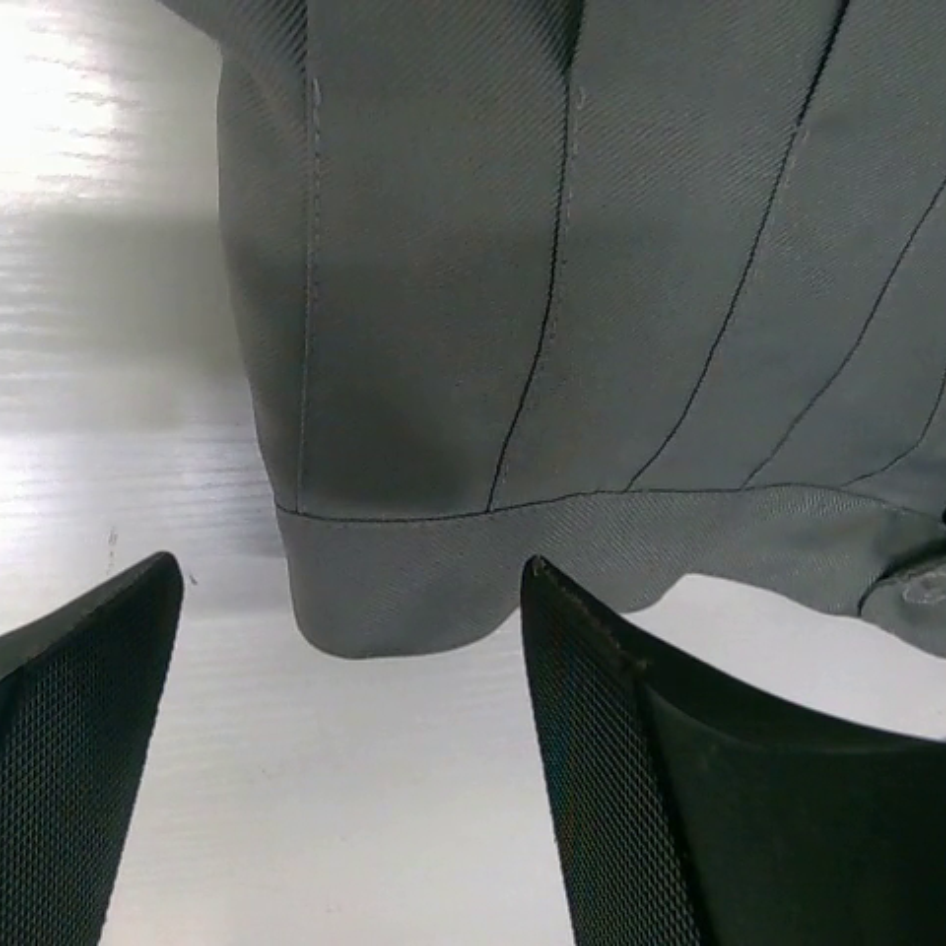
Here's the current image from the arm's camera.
1. Along the approach direction, how far is the small button located at (931, 584) past the fingertips? Measure in centimetres.
Roughly 4.0 cm
2. How far left or right of the fingertips is the small button located at (931, 584)? Measure in centimetres.
Right by 17.0 cm
